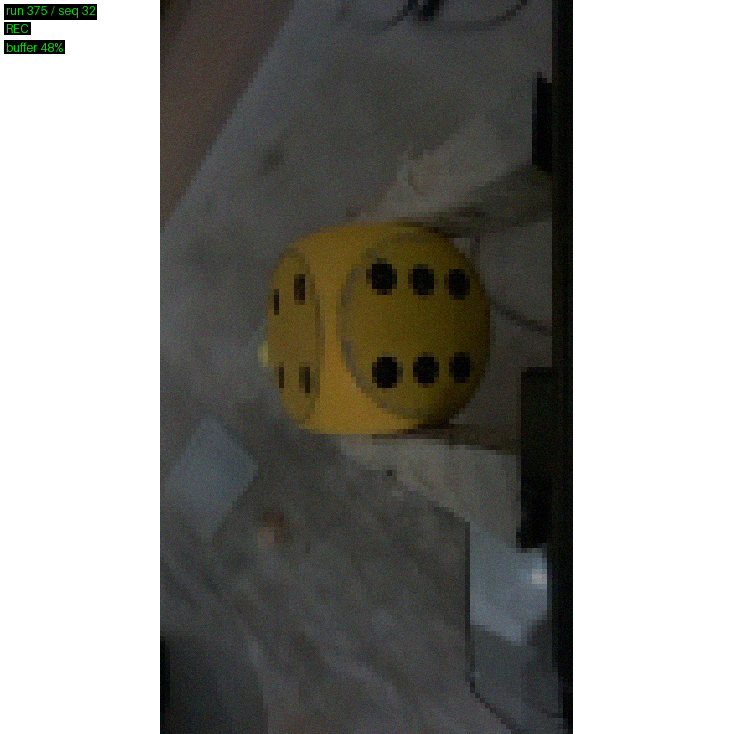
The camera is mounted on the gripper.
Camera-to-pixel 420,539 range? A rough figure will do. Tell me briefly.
In camera coordinates, pixel 420,539 has a depth of 74 centimeters.
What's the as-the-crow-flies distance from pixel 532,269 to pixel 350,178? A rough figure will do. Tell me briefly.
The real-world distance between pixel 532,269 and pixel 350,178 is approximately 39 centimeters.
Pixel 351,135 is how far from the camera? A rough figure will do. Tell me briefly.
Pixel 351,135 lies at roughly 72 centimeters from the camera.
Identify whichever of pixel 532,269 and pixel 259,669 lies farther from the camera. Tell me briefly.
Out of pixel 532,269 and pixel 259,669, the one further from the camera is pixel 259,669.
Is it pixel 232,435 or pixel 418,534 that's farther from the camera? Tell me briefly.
Between pixel 418,534 and pixel 232,435, the one that lies farther from the camera is pixel 232,435.
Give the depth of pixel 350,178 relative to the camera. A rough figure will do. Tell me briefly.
The estimated depth of pixel 350,178 from the camera is 73 centimeters.
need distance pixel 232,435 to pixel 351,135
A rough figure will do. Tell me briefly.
Measured point to point, pixel 232,435 and pixel 351,135 are 71 centimeters apart.
